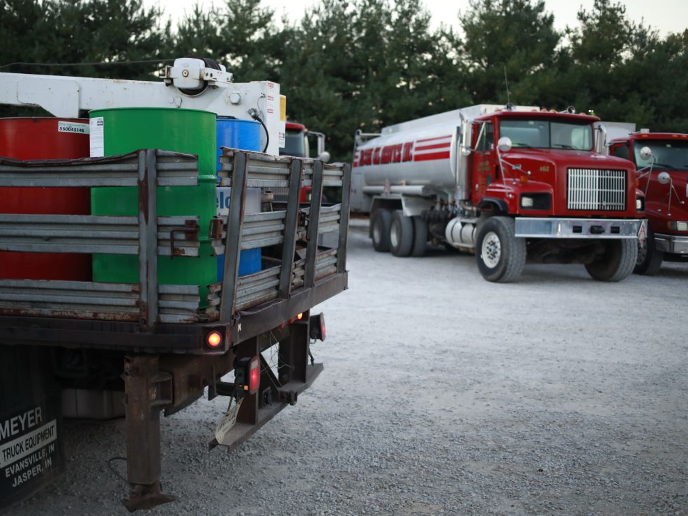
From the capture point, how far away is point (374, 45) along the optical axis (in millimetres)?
28256

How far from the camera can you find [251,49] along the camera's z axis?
26.5 metres

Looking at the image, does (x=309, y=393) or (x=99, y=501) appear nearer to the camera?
(x=99, y=501)

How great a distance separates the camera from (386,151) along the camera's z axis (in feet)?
56.9

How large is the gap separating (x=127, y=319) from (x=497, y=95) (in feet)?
83.3

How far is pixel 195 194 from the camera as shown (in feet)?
9.88

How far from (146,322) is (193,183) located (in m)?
0.58

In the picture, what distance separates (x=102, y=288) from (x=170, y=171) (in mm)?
548

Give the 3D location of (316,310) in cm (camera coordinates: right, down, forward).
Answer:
(-33, 65, 911)

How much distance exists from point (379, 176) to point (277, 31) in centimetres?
1214

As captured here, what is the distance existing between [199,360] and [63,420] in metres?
0.89

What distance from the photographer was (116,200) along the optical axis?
3039 mm

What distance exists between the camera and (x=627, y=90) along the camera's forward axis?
1045 inches

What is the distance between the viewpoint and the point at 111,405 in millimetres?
3637

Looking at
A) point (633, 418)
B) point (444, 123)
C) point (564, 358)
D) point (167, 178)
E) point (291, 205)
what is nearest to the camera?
point (167, 178)

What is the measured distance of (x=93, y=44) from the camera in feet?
72.3

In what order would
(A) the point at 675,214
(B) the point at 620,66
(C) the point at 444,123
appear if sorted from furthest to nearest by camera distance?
(B) the point at 620,66 → (C) the point at 444,123 → (A) the point at 675,214

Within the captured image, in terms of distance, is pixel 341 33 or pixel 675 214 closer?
pixel 675 214

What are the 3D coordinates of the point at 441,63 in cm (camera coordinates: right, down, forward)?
(361, -718, 2748)

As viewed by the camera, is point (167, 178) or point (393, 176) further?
point (393, 176)

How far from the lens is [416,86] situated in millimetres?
27482

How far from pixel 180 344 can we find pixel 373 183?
1548cm

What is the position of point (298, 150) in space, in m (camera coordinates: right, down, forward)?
(-0.89, -2.11, 14.53)
